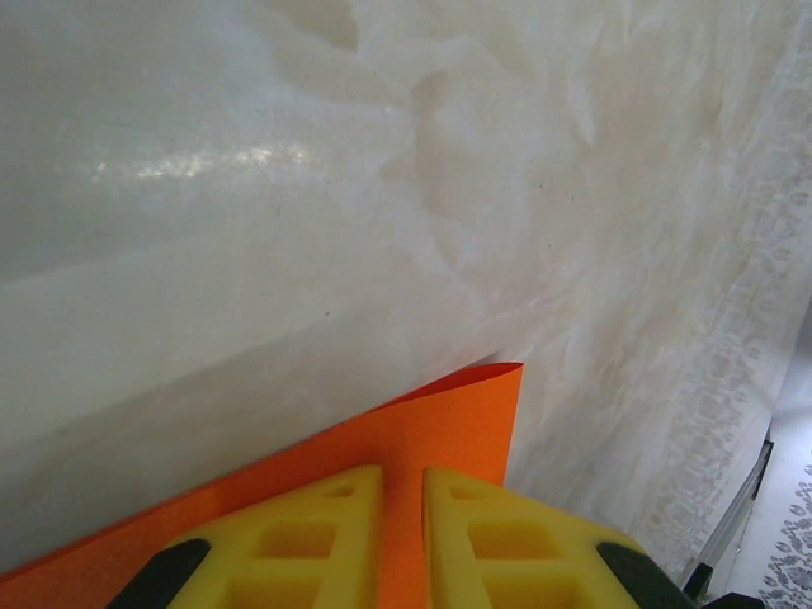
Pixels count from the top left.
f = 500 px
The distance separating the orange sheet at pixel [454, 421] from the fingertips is 1.8 cm.
